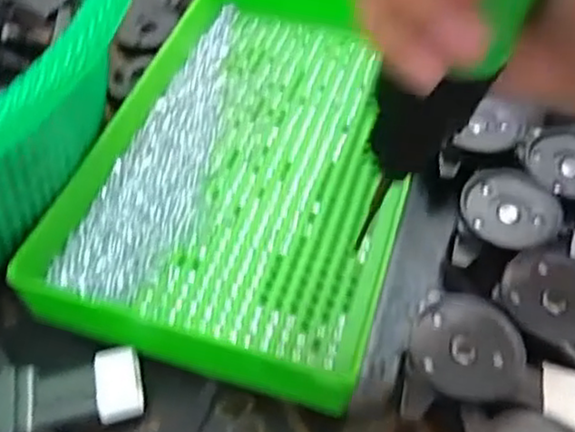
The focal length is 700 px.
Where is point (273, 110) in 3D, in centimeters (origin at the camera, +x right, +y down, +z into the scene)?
(-0.8, -5.8, 38.3)

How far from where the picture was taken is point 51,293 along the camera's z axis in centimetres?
27.7

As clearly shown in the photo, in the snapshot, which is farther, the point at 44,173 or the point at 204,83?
the point at 204,83

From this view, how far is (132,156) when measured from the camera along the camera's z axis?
351 mm

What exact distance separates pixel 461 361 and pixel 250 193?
5.03 inches

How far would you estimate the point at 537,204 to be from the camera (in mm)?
326

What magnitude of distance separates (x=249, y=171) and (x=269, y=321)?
0.284 ft

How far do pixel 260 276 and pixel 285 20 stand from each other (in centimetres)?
18.7

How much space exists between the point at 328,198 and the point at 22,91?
0.524 feet

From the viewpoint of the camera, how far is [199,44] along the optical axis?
0.416m

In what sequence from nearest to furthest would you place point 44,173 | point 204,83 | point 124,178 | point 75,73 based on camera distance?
point 75,73 < point 44,173 < point 124,178 < point 204,83

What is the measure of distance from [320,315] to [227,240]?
0.057 meters

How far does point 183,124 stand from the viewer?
1.212 ft

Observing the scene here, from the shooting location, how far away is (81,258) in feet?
1.023

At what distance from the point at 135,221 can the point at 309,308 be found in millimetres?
92

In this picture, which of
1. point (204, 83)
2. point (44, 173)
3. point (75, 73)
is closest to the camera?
point (75, 73)

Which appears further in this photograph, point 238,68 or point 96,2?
point 238,68

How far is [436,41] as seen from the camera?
17.1 cm

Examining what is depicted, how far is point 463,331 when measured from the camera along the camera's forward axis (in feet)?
0.934

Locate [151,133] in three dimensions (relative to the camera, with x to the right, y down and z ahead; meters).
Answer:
(-0.071, -0.043, 0.361)

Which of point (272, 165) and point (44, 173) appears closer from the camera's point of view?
point (44, 173)

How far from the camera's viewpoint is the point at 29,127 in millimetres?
232

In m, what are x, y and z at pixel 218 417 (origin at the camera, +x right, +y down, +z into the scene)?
(-0.029, 0.081, 0.286)
